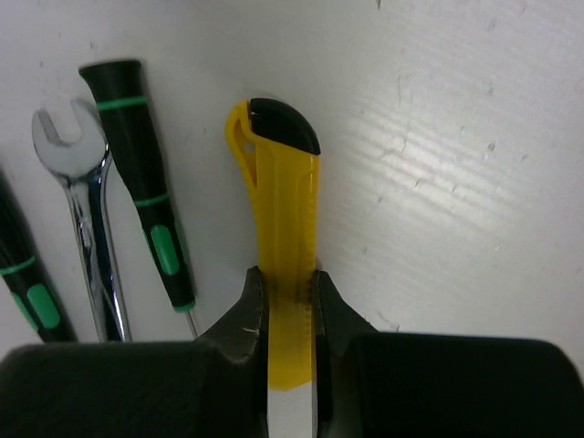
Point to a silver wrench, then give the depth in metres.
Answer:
column 88, row 219, 0.148 metres
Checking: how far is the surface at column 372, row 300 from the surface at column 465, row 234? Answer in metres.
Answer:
0.047 metres.
